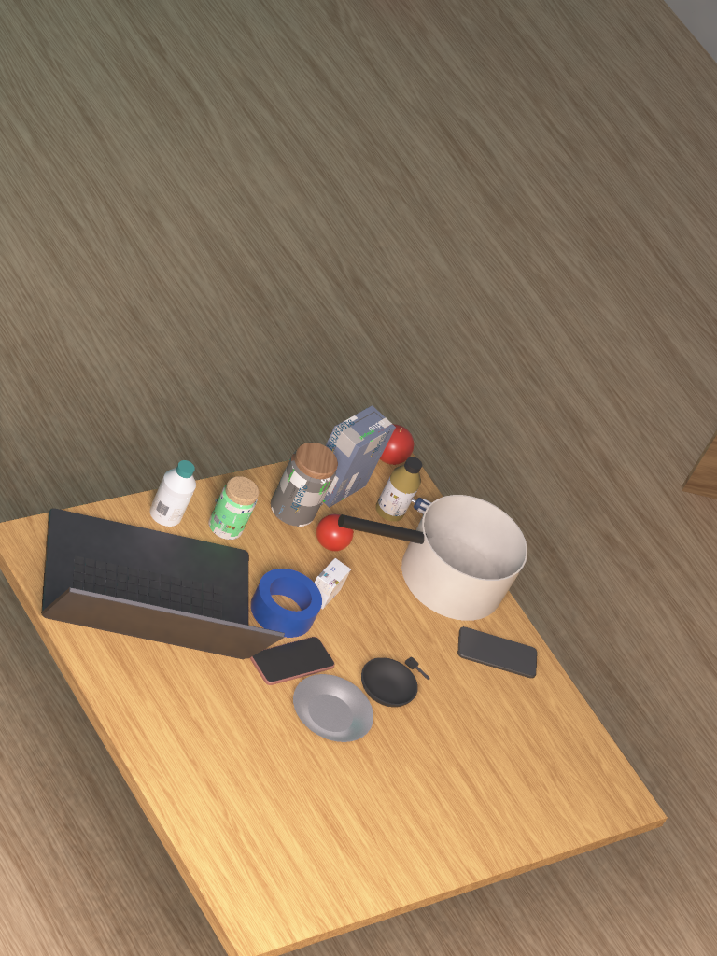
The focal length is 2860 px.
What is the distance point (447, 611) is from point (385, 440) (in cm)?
32.9

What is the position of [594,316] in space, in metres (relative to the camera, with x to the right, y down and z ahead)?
(0.583, -0.401, 7.064)

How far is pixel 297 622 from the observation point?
4.882 metres

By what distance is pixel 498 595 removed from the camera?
5.060 meters

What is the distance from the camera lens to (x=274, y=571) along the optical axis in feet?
16.196

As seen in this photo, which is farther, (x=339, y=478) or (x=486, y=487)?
(x=486, y=487)

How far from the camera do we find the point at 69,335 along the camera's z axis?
6376 mm

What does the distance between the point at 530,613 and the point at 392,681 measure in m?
1.400

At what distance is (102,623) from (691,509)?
2.313 meters

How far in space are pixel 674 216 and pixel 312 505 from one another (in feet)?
8.768

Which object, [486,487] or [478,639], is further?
[486,487]

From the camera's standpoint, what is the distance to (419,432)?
21.505 ft

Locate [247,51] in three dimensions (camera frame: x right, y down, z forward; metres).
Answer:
(-0.283, -1.091, 7.311)

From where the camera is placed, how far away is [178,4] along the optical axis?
24.108ft

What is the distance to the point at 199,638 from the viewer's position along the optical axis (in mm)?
4731

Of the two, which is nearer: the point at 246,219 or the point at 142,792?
the point at 142,792

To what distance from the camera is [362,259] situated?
22.660 feet
